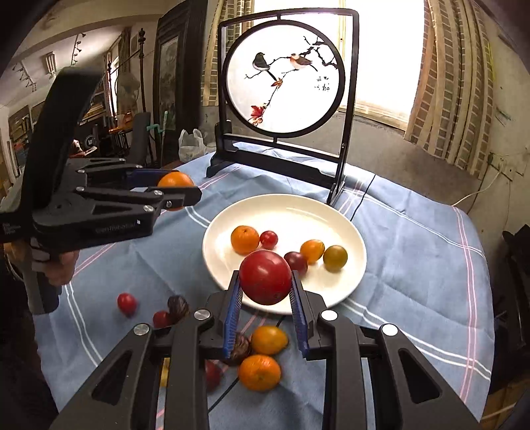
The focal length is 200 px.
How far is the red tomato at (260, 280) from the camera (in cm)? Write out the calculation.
True size ≈ 2.9 cm
Endpoints: (244, 292), (286, 262)
Apparent size = √((286 - 244)² + (292 - 262)²) = 52 px
Depth = focal length · true size / apparent size = 200 · 2.9 / 52 = 11.2 cm
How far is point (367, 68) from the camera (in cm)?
73.0
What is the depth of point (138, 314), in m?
0.228
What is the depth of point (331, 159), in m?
0.414
